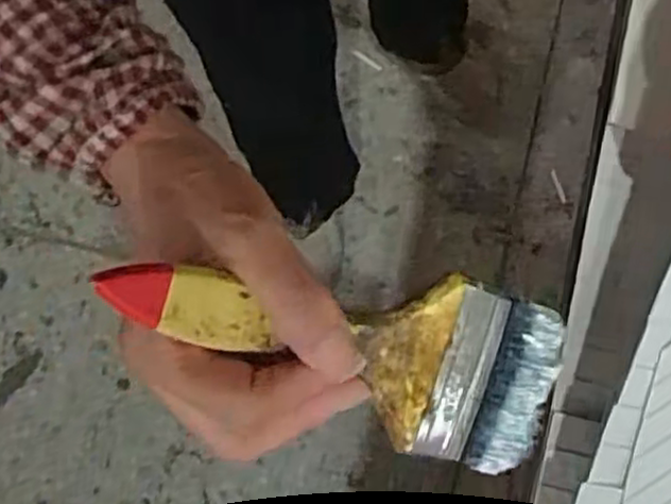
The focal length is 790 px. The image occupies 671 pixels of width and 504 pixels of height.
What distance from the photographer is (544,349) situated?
33.1 centimetres

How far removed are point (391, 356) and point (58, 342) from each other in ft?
3.158

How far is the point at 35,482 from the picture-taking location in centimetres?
109.7

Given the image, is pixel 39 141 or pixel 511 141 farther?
pixel 511 141

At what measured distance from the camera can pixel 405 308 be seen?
0.297 meters

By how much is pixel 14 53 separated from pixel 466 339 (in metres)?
0.198

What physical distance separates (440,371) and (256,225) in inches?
3.80

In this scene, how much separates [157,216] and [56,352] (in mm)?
952

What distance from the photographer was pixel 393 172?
115.6 cm

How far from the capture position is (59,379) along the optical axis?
3.771ft

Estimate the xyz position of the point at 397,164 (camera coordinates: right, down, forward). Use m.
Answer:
(0.091, -0.128, 1.158)

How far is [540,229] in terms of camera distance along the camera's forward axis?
3.627ft

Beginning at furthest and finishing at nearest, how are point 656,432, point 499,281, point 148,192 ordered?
point 499,281
point 656,432
point 148,192

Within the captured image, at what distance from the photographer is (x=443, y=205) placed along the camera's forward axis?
1.142 meters

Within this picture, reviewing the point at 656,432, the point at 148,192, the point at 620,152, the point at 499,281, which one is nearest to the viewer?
the point at 148,192

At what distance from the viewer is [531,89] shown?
3.811 ft

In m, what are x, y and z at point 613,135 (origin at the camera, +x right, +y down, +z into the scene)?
(0.139, -0.058, 0.391)

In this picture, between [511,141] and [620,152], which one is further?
[511,141]

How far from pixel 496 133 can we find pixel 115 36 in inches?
36.30

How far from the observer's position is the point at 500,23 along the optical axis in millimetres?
1188

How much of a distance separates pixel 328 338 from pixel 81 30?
0.147m

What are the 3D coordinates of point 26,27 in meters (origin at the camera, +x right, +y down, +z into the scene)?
(-0.110, -0.080, 0.290)

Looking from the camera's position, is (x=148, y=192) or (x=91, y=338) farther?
(x=91, y=338)
